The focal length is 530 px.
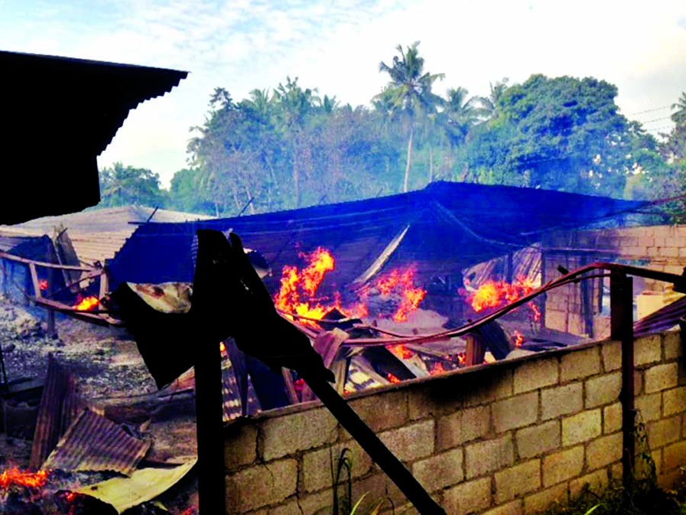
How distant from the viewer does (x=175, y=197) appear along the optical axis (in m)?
49.6

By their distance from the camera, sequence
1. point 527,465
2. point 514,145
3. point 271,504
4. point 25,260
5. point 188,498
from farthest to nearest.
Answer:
point 514,145 > point 25,260 > point 188,498 > point 527,465 > point 271,504

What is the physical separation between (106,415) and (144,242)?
20.2ft

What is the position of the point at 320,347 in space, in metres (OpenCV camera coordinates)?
(-0.26, 1.04, 6.14)

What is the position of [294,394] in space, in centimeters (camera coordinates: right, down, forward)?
(-65, 185, 717)

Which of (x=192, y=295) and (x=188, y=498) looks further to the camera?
(x=188, y=498)

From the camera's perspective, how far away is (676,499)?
4.36 metres

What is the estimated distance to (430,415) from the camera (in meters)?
3.44

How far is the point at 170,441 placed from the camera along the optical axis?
7310mm

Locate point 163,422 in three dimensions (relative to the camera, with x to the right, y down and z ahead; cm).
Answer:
(-265, 244, 784)

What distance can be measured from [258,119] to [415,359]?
133 feet

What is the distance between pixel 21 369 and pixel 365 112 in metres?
43.3

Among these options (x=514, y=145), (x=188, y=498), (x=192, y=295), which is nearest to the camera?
(x=192, y=295)

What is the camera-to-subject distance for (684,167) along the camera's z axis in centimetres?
2630

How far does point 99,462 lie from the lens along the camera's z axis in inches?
247

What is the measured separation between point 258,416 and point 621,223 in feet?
69.2

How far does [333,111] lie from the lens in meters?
50.9

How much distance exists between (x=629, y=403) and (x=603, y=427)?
30cm

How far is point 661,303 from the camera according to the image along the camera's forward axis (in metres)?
12.7

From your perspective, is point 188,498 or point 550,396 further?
point 188,498

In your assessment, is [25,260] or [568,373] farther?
[25,260]

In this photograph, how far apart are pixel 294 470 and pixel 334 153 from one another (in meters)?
42.7

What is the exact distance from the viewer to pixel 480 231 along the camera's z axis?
1433cm
